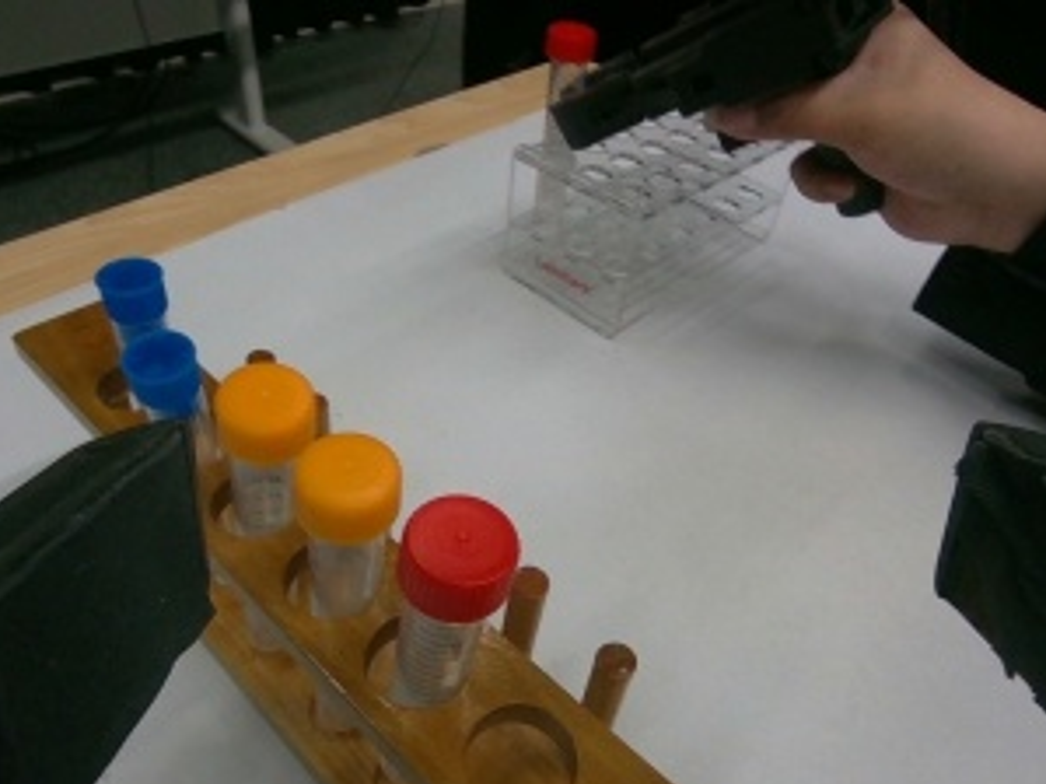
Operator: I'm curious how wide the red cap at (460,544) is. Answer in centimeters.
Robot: around 2.0 centimeters
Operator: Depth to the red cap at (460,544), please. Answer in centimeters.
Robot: around 13.1 centimeters
